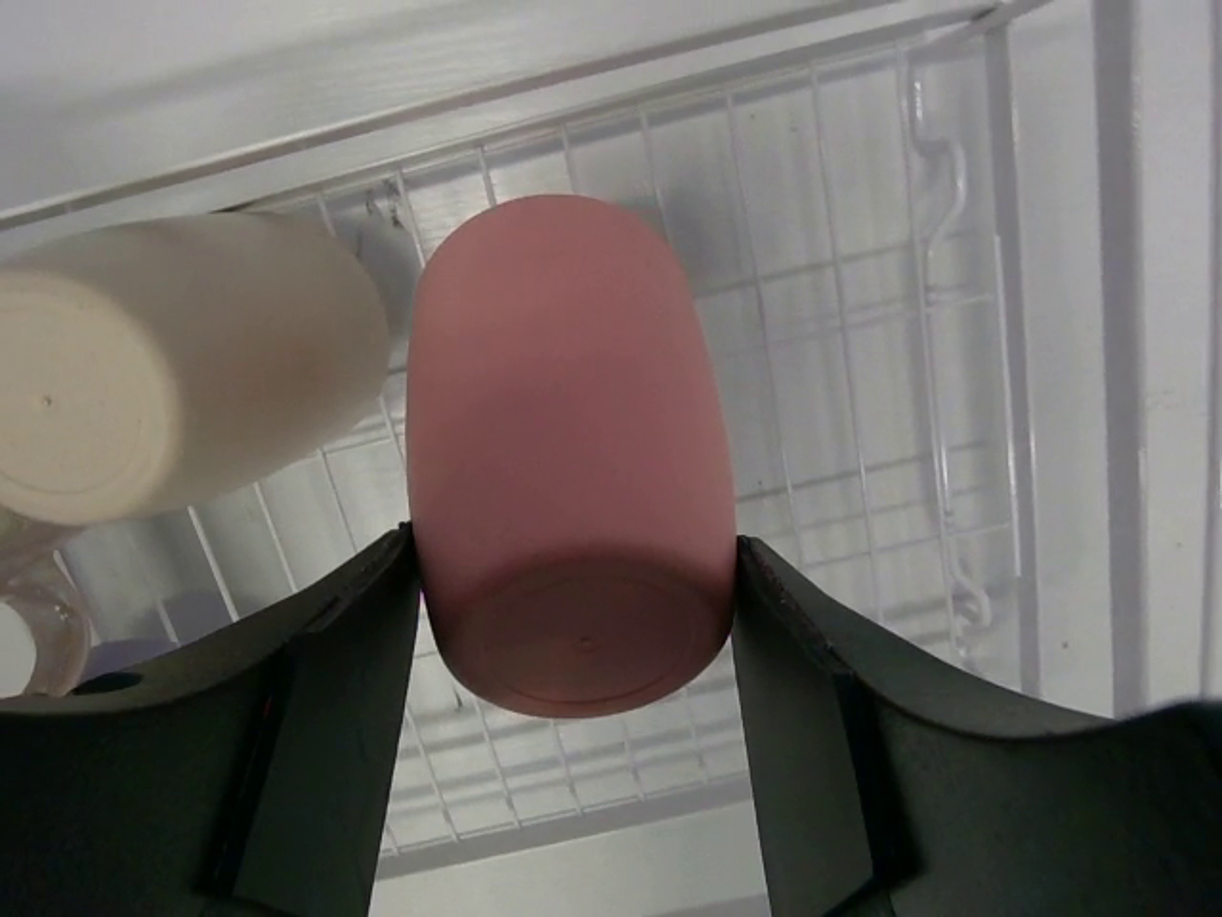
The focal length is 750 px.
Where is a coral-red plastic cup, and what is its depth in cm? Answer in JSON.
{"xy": [569, 482], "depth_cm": 11.9}
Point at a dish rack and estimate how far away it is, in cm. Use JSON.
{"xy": [829, 190], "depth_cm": 27.9}
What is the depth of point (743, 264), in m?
0.288
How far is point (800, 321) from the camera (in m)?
0.295
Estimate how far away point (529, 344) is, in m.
0.125
